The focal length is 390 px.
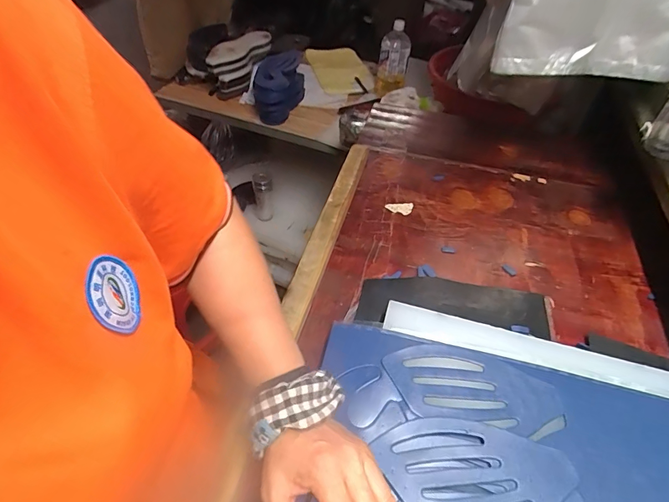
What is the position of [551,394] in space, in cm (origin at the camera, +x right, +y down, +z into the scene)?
(22.2, 14.7, 40.4)

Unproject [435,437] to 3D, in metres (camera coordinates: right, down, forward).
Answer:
(0.094, 0.173, 0.365)

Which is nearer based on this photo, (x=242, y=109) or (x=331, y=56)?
(x=242, y=109)

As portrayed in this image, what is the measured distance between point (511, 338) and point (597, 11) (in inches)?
18.78

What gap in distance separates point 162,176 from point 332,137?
937 millimetres

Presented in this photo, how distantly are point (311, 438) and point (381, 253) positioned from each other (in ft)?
1.069

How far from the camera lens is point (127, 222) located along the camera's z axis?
0.730 ft

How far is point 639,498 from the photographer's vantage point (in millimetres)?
342

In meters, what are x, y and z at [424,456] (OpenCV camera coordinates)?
(0.081, 0.184, 0.352)

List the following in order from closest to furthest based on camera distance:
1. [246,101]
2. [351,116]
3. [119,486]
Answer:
[119,486], [351,116], [246,101]

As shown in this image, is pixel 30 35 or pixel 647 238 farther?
pixel 647 238

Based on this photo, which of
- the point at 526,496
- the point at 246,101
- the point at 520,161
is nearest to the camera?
the point at 526,496

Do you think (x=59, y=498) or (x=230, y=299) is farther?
(x=230, y=299)

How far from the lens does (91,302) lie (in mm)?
195

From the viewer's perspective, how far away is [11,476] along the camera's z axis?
164 millimetres

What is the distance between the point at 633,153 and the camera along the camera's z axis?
727 millimetres

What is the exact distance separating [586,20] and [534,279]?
0.374m

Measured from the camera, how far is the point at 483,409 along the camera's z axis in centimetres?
39.0

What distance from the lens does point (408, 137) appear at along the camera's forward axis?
857mm

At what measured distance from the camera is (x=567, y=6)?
55.8 centimetres

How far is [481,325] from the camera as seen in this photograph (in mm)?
462

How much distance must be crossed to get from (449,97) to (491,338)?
36.25 inches

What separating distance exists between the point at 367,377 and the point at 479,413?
11.4 cm
